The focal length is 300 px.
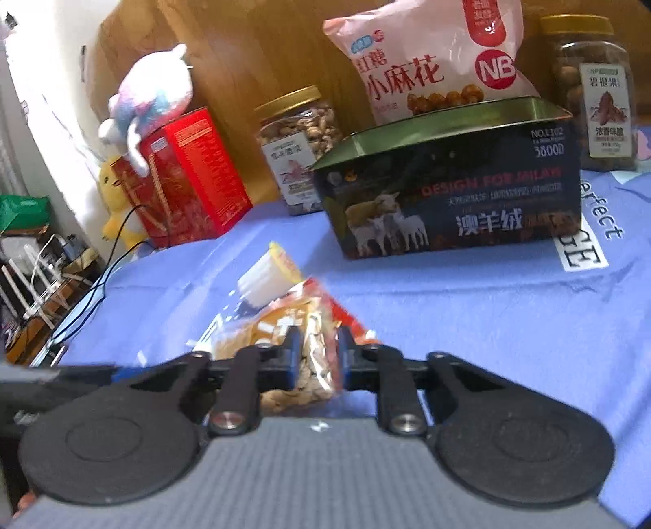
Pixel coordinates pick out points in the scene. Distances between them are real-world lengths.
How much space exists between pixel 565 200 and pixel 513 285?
0.073 metres

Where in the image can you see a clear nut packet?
(313, 366)

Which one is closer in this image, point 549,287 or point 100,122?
point 549,287

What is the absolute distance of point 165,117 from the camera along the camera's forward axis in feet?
1.241

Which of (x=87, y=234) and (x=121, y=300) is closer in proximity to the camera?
(x=121, y=300)

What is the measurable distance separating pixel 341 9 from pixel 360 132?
18.9 centimetres

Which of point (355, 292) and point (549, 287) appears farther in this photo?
point (355, 292)

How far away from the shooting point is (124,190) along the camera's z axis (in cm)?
47.9

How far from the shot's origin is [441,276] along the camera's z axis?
7.60 inches

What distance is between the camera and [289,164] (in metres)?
0.361

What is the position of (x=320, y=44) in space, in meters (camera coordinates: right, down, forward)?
(0.002, -0.296, 0.333)

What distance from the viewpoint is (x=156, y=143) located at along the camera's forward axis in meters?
0.377

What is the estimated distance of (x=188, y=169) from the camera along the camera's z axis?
40.0cm

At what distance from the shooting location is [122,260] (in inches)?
21.86

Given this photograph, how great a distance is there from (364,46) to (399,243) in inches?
9.21

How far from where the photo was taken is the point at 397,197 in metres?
0.206

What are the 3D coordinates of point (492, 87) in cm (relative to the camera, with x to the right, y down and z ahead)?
(17.0, -17.1, 22.2)

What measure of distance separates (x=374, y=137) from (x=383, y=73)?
7.8cm
